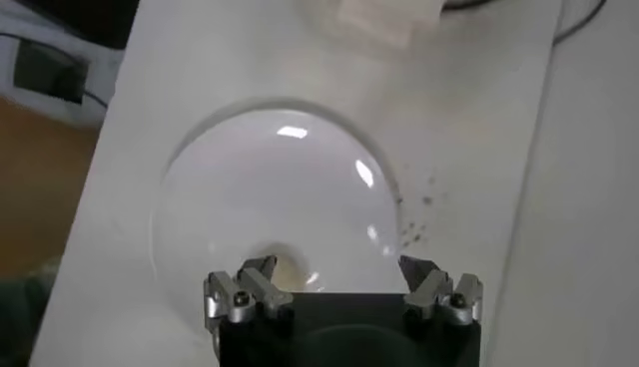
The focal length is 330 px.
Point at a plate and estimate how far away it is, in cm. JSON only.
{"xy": [269, 188], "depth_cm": 43.0}
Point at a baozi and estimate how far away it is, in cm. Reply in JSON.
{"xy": [284, 267], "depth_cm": 43.3}
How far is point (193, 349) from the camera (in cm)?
41.8
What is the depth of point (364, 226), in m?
0.445
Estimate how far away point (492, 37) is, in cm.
49.0
